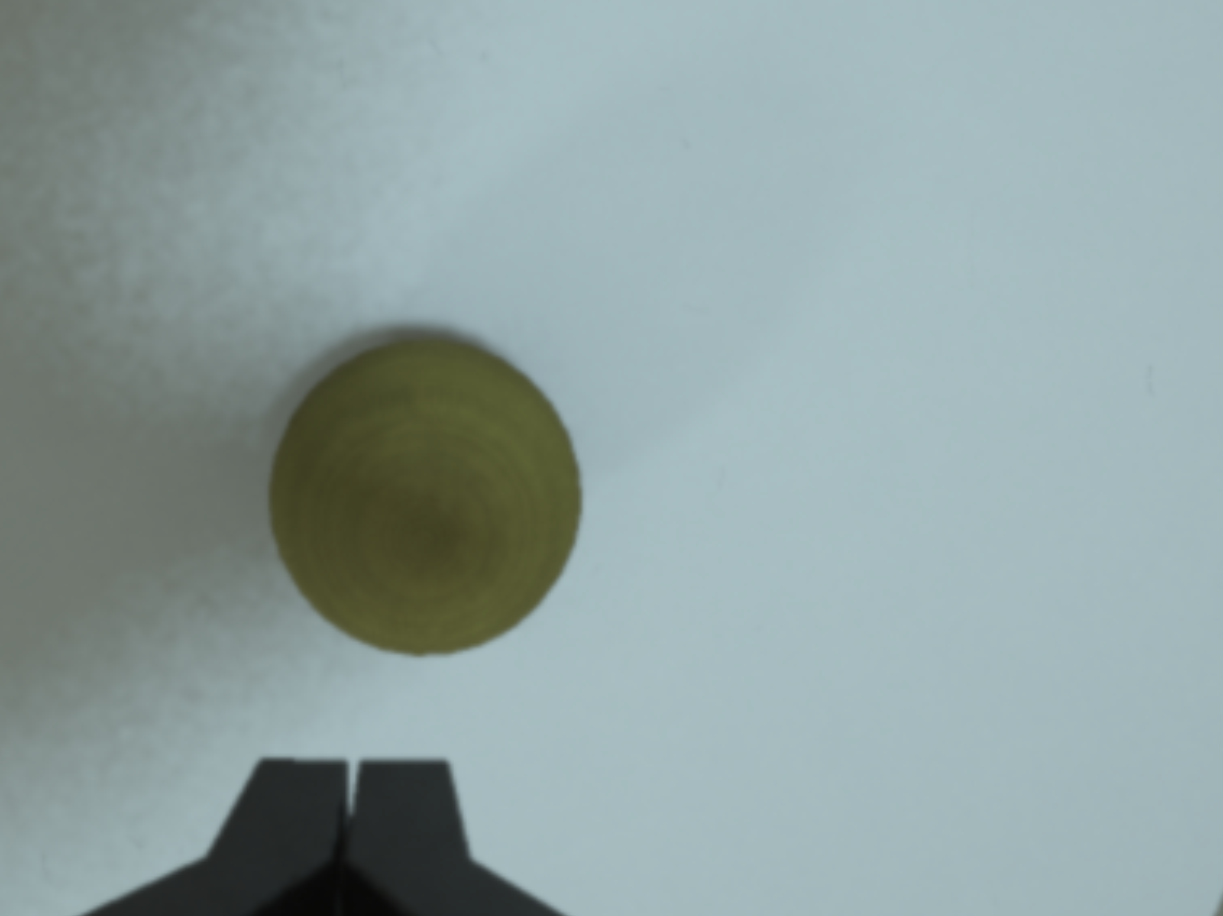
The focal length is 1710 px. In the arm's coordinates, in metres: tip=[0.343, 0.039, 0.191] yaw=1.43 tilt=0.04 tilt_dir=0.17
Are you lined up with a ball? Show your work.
Ball: pixel (425, 496)
Spot straight below the gripper: (399, 436)
Gap right in the image ≈ 0.006 m
Gap up in the image ≈ -0.010 m
Image right, in the arm's axes = (cos(yaw), sin(yaw)) = (cos(1.43), sin(1.43)) = (0.140, 0.990)
Image up, in the arm's axes = (-sin(yaw), cos(yaw)) = (-0.990, 0.140)
Move = gap right × image right + gap up × image up = 0.006 × (0.140, 0.990) + (-0.010) × (-0.990, 0.140) = (0.011, 0.005) m
Goal = tip + move = (0.343, 0.039) + (0.011, 0.005) = (0.354, 0.044) m
Length of the move = √(0.011² + 0.005²) = 0.012 m
Lined up (within 0.02 m)? 0.012 < 0.02, so yes
